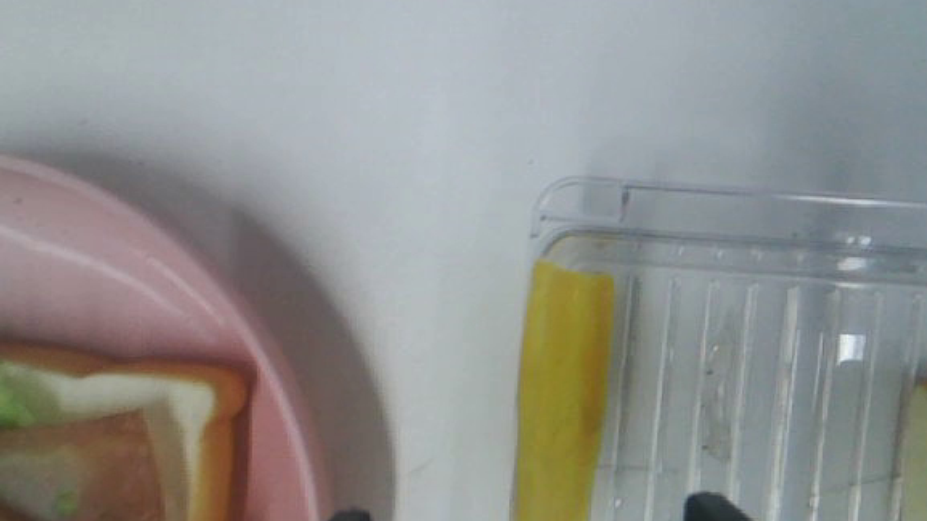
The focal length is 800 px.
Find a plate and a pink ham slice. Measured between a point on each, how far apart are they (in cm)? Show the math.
Plate: at (93, 280), depth ≈ 23.5 cm
Pink ham slice: at (84, 478), depth ≈ 20.9 cm
Gap in the image plane ≈ 5.4 cm
Depth gap = 23.5 − 20.9 = 2.6 cm
Distance = √(gap in the image plane² + depth gap²) = √(5.4² + 2.6²) = 6.0 cm
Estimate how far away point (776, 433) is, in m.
0.231
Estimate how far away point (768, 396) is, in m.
0.230
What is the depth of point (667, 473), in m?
0.234
